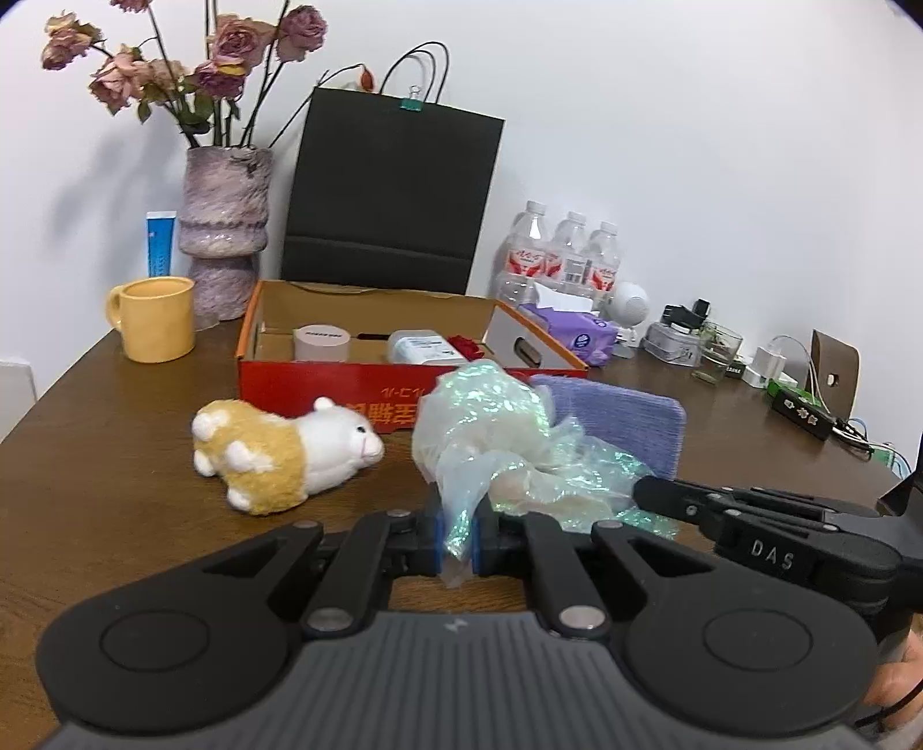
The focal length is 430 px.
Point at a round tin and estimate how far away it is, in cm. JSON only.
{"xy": [321, 344], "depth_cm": 39.5}
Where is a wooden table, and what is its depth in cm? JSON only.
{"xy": [103, 462], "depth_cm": 24.8}
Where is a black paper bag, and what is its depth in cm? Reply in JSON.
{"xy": [391, 196], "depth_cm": 50.1}
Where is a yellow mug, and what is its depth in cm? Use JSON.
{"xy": [153, 317], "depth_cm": 37.0}
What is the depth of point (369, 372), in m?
0.34
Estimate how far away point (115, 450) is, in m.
0.26
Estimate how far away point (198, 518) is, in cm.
23.8
